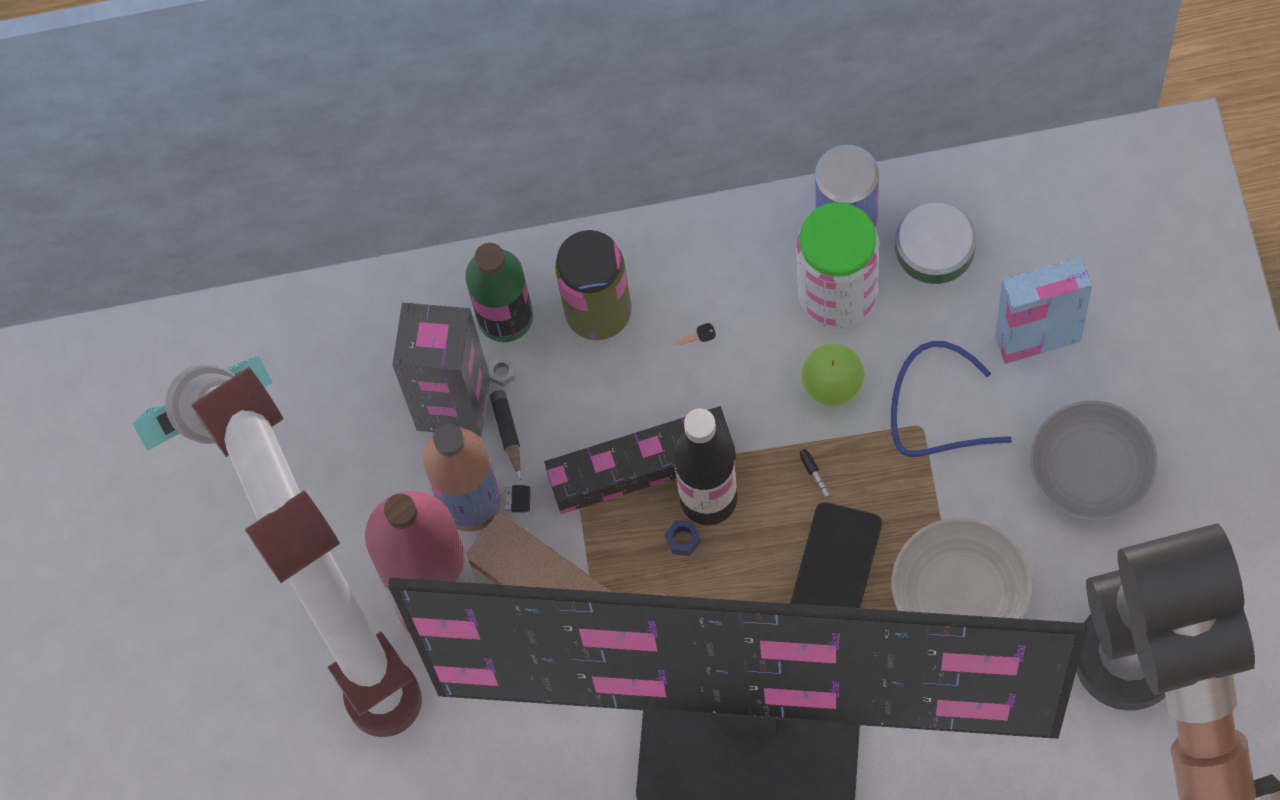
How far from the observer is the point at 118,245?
3671 mm

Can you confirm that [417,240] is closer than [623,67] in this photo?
No

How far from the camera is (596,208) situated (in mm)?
3815

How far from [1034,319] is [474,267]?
1.887 ft

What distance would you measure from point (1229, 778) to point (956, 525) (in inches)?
18.66

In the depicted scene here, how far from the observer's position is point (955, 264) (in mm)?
3347

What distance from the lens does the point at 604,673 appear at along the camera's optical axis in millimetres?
2990

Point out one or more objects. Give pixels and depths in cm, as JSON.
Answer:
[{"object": "box", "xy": [441, 367], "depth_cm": 316.6}]

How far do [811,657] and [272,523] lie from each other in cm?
50.0

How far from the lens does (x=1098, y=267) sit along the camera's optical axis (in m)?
3.37

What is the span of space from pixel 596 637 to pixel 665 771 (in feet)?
1.21

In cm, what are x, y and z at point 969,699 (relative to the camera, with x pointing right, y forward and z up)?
(30.7, 296.6, -27.9)

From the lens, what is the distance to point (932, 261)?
3.35m

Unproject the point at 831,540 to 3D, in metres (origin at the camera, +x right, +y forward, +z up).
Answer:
(0.197, 3.278, -0.145)

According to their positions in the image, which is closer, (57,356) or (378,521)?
(378,521)

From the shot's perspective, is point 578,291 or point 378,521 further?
point 578,291

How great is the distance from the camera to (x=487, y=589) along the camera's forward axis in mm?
2771

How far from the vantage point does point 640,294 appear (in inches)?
133.62
